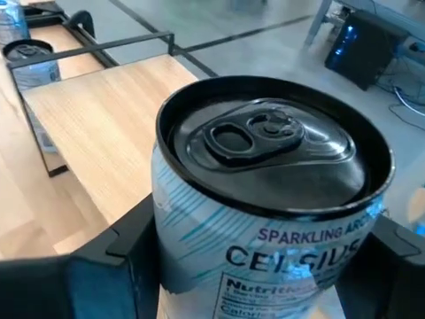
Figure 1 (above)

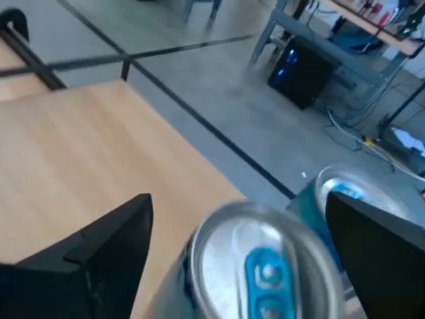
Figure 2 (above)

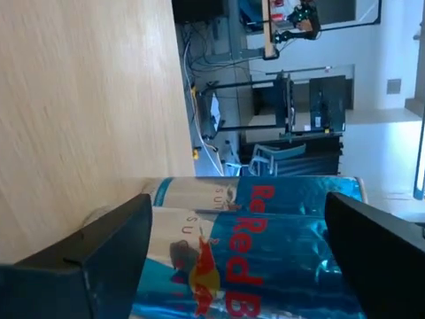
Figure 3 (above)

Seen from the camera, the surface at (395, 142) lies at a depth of 3.994 meters.
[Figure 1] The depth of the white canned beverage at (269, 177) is 0.069 meters.
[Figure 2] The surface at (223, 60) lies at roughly 2.987 meters from the camera.
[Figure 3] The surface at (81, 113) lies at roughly 0.145 meters from the camera.
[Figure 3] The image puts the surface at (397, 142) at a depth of 3.992 meters.
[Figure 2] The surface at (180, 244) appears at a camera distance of 0.236 meters.
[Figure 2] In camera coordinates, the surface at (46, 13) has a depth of 2.337 meters.
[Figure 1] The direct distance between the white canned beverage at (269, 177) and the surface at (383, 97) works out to 3.085 meters.
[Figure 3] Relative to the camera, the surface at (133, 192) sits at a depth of 0.192 meters.
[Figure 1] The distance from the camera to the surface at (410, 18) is 2.419 meters.
